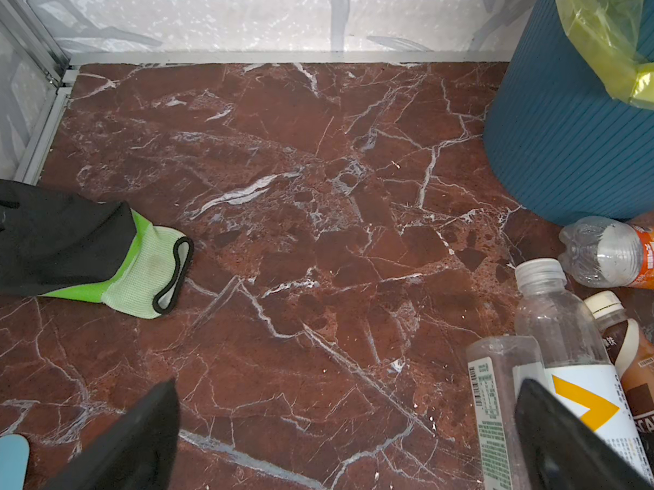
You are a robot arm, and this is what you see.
<question>Poking the black-and-green glove so it moves toward the image's vertical centre line: left or right side?</question>
<answer>left</answer>
<question>If the black-and-green glove were pushed to the left in the image, would it end up nearer the photo's centre?</question>
<answer>no</answer>
